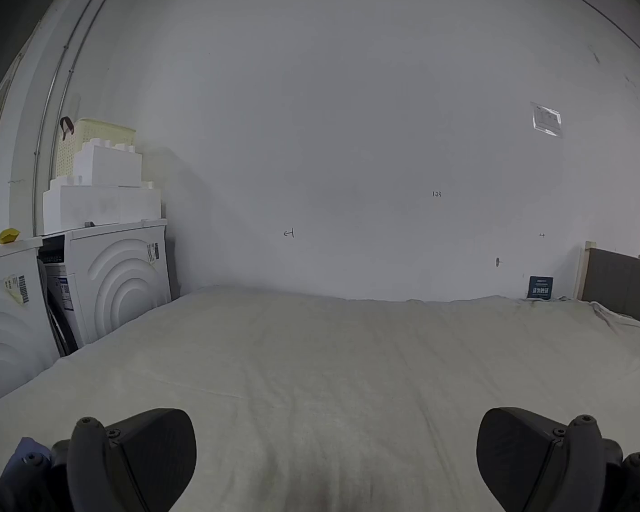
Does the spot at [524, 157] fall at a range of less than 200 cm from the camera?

Yes

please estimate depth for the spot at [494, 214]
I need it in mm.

993 mm

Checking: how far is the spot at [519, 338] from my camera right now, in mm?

584 mm

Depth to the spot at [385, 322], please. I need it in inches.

30.2 in

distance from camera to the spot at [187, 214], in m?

1.181 m

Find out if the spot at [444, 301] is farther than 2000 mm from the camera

No

